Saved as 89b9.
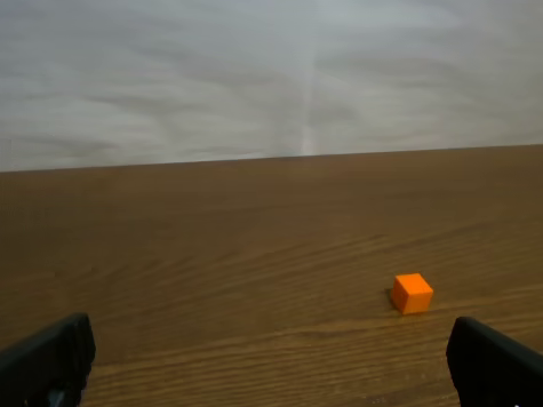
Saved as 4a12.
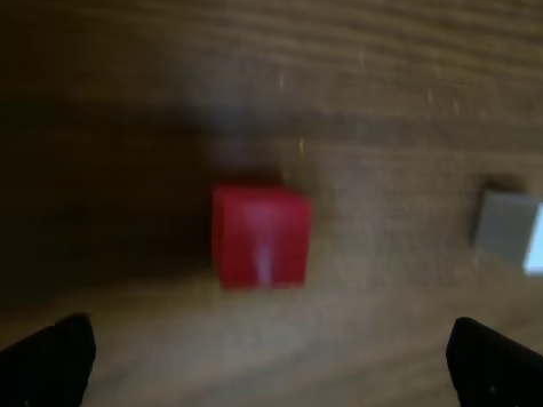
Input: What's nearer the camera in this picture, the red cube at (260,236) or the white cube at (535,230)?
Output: red cube
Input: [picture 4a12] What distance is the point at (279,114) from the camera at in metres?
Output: 0.129
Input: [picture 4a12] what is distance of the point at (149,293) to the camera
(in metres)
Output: 0.130
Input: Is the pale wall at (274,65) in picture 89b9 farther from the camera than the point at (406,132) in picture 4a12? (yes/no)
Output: Yes.
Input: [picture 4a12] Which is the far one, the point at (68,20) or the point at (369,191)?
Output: point at (369,191)
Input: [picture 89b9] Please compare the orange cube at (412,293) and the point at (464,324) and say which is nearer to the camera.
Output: point at (464,324)
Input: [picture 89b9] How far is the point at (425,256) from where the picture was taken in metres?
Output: 0.438
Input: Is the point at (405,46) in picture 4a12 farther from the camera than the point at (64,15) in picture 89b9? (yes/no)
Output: No.
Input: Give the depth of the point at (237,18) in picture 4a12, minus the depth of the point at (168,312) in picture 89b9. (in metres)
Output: -0.218
